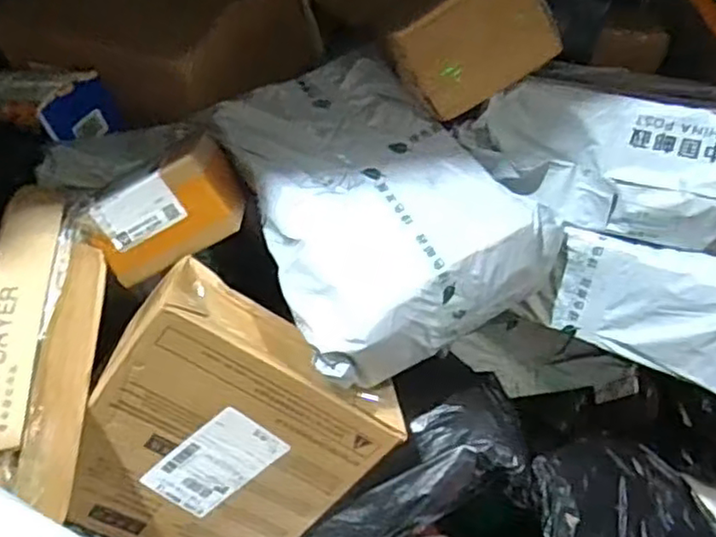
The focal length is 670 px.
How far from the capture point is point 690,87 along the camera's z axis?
817 millimetres

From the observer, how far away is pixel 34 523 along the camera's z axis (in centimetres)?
45.7

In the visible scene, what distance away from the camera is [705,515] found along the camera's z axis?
0.84 metres

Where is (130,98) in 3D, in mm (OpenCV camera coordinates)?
(-313, -234, 928)

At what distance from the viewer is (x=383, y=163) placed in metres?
0.64

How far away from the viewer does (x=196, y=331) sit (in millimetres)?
550

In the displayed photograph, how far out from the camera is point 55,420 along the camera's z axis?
55.0 cm

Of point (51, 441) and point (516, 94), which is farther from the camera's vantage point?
point (516, 94)

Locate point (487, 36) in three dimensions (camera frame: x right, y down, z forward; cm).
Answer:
(12.1, -21.6, 62.7)

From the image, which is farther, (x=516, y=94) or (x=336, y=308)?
(x=516, y=94)

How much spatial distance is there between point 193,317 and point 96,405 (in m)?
0.12

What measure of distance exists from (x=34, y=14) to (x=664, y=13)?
844 mm

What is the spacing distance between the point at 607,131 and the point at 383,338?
28.5cm

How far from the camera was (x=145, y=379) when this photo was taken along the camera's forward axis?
56.8cm

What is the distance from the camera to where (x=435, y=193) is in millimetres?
624

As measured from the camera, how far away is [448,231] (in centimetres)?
60.6

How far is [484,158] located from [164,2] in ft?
1.69

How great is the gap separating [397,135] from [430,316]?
181 mm

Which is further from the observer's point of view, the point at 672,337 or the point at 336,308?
the point at 672,337

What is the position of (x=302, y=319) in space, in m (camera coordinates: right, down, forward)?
(-0.048, 0.044, 0.584)

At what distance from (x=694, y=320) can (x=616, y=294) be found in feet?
0.24
